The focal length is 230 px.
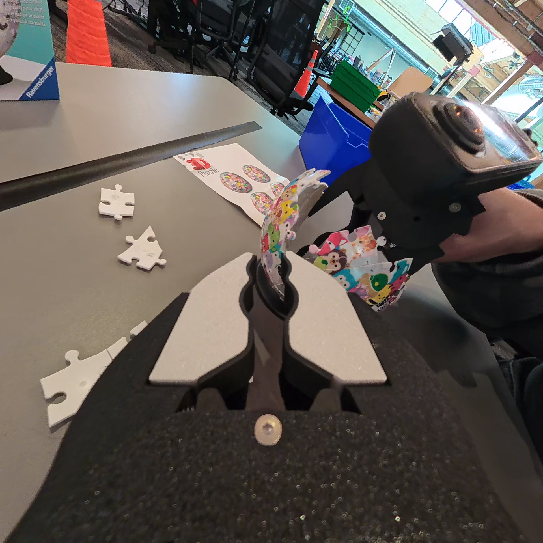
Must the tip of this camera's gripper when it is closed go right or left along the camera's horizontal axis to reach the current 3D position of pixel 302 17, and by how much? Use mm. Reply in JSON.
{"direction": "right", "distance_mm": 208}

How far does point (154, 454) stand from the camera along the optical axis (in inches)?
1.79

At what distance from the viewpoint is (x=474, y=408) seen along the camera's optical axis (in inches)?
10.72

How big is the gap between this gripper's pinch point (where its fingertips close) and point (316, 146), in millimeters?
398

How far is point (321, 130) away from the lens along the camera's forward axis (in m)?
0.444

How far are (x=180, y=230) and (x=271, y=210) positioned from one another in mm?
96

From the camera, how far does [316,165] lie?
0.435m

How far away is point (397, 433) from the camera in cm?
5.2

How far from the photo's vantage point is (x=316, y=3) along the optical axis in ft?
4.729

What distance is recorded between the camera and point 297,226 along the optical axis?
20.8cm

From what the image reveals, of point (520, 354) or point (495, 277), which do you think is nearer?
point (495, 277)

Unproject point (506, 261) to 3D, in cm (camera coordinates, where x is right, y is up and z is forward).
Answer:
(21.7, 0.9, 21.0)

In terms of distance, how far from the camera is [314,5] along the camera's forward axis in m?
1.449

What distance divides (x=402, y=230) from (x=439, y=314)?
0.303 meters

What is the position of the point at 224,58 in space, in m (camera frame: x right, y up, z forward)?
(-0.674, 3.022, 3.240)

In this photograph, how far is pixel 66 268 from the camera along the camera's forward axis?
0.491 ft

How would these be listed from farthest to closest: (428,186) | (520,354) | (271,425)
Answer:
1. (520,354)
2. (428,186)
3. (271,425)

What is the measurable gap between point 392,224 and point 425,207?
0.022 m

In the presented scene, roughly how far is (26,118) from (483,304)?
0.492 m

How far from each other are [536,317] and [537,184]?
115.96 inches

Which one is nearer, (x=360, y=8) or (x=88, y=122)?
(x=88, y=122)

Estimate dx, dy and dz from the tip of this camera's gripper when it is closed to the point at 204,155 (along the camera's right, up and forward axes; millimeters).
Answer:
(-92, 152, 174)

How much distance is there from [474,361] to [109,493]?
0.456 m

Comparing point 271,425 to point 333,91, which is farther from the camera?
point 333,91

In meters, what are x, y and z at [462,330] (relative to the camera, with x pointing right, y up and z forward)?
(0.321, -0.099, 0.382)

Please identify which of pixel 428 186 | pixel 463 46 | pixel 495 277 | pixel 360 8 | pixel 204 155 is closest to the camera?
pixel 428 186

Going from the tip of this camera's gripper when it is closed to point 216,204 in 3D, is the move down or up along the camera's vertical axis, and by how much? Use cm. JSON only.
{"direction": "up", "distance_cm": 6.9}
